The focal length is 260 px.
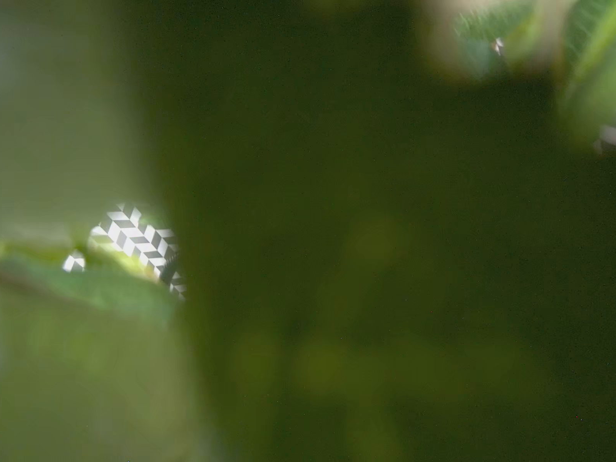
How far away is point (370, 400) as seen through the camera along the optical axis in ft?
0.19

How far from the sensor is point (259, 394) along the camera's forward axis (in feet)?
0.34

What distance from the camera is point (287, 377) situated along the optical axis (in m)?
0.08

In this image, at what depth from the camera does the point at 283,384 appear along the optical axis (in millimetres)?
95

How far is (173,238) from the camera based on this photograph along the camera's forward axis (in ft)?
0.23

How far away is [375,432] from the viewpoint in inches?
2.59

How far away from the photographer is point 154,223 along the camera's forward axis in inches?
2.85
